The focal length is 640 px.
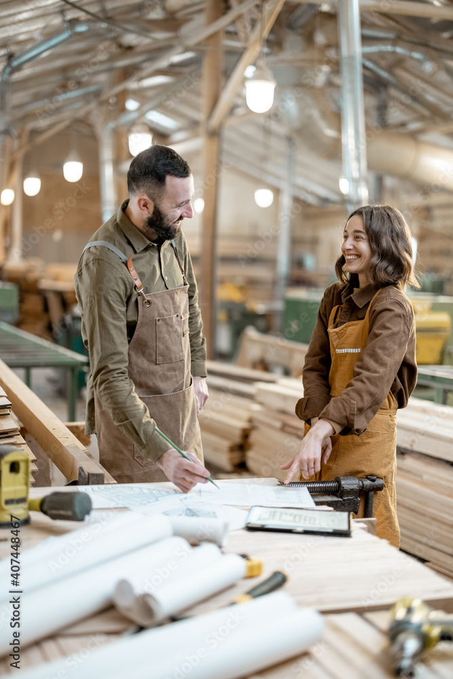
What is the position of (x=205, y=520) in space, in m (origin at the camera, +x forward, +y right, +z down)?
(1.57, -0.05, 0.45)

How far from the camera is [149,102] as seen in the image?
1194cm

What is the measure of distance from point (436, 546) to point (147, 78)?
471 inches

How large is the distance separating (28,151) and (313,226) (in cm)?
894

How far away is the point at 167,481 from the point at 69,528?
75cm

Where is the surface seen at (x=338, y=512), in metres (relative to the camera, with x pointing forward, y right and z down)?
(1.78, 0.31, 0.48)

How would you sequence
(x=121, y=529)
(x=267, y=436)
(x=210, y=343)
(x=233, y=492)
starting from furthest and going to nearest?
1. (x=210, y=343)
2. (x=267, y=436)
3. (x=233, y=492)
4. (x=121, y=529)

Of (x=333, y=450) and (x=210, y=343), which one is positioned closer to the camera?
(x=333, y=450)

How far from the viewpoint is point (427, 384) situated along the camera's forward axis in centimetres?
474

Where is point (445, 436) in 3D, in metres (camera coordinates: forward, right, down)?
(3.54, 1.22, 0.54)

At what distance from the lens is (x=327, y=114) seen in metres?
8.77

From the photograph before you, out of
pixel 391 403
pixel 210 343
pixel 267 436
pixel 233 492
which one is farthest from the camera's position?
pixel 210 343

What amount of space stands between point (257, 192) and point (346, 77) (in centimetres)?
693

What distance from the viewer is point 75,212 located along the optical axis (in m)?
19.8

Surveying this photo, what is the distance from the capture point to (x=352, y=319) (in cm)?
248

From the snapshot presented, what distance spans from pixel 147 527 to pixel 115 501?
39 cm

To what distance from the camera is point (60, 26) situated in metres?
8.45

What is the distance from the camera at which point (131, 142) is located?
10812mm

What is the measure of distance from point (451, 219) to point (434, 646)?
1445cm

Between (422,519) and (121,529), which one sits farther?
(422,519)

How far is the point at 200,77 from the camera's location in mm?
12531

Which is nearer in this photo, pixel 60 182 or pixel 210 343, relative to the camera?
pixel 210 343

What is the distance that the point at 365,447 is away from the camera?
241cm
